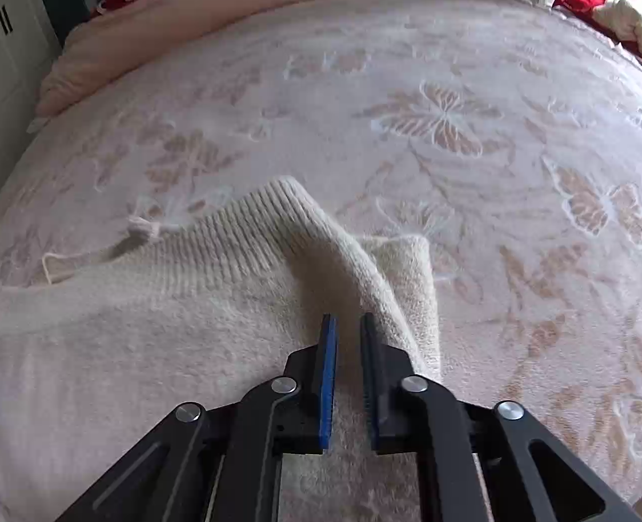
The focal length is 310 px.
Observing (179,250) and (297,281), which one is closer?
(297,281)

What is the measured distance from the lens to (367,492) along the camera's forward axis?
9.7 cm

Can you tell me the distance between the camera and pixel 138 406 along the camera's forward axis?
0.133 metres

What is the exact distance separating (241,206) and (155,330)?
0.305 feet

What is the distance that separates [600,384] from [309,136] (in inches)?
11.87

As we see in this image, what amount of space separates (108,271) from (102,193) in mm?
170

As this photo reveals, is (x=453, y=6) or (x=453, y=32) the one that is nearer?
(x=453, y=32)

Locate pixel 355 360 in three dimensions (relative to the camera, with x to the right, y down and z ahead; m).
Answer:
(0.014, 0.043, 0.128)

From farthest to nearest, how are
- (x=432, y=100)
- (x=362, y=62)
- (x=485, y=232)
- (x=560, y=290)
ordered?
(x=362, y=62) > (x=432, y=100) > (x=485, y=232) > (x=560, y=290)

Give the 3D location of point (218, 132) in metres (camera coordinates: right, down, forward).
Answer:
(-0.116, -0.140, 0.311)

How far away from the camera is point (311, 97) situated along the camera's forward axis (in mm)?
317

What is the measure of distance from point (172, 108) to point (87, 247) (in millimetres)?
248

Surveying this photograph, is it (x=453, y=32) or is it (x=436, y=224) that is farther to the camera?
(x=453, y=32)

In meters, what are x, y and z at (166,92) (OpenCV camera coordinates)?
(-0.279, -0.288, 0.439)

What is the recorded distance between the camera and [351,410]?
0.119 metres

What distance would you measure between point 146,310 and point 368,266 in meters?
0.135

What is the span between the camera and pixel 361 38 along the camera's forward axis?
0.416m

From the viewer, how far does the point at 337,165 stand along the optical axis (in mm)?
245

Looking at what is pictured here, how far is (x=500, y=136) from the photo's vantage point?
0.236m

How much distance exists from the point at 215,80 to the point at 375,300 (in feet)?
1.467

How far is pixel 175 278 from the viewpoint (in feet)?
0.590

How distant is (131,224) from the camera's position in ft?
0.743

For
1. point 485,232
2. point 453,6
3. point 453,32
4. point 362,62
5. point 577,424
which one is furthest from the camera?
point 453,6
